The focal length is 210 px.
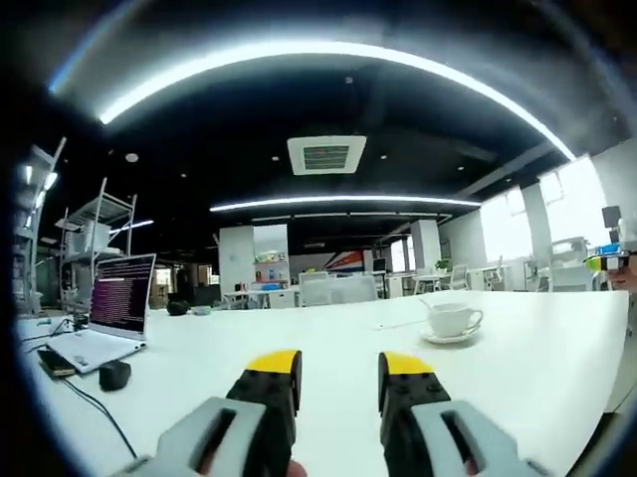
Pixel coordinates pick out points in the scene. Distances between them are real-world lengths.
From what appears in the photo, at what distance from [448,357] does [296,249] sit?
5.245 meters

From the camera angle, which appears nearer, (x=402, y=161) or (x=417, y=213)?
(x=402, y=161)

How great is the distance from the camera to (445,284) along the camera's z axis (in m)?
3.809

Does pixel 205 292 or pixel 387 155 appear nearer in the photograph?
pixel 387 155

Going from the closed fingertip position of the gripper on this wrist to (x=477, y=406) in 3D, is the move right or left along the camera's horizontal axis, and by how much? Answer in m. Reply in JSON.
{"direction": "right", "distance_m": 0.164}

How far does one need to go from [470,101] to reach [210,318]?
3.138m

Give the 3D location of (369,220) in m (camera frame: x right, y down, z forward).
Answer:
(0.988, -1.040, 5.679)

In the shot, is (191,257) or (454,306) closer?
(454,306)

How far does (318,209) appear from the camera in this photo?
497.2 cm

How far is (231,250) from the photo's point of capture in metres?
5.101

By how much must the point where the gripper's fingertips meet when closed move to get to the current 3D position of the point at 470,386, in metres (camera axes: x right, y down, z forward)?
(0.184, 0.120, 0.072)

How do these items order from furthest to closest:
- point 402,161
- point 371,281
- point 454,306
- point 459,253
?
1. point 459,253
2. point 402,161
3. point 371,281
4. point 454,306

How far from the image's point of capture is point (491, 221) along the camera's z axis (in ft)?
14.831

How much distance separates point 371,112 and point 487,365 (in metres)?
2.488

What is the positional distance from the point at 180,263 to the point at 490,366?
6.244 meters

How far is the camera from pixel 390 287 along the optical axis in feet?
18.791

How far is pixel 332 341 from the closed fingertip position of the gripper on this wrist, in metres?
0.408

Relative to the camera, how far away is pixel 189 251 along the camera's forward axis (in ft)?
15.684

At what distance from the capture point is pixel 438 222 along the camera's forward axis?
249.05 inches

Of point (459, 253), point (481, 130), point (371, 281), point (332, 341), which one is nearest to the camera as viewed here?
point (332, 341)

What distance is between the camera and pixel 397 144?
100.16 inches

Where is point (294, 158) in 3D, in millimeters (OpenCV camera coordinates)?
(-518, -1296, 2491)

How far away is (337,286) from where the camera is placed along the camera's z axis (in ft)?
4.282

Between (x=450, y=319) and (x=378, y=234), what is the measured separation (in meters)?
5.632

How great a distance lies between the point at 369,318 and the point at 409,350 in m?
0.350

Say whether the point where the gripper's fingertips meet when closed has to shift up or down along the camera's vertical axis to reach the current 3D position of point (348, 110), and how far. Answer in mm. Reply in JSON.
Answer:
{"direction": "up", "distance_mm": 1670}

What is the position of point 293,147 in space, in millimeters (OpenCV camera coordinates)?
(-492, -1332, 2256)
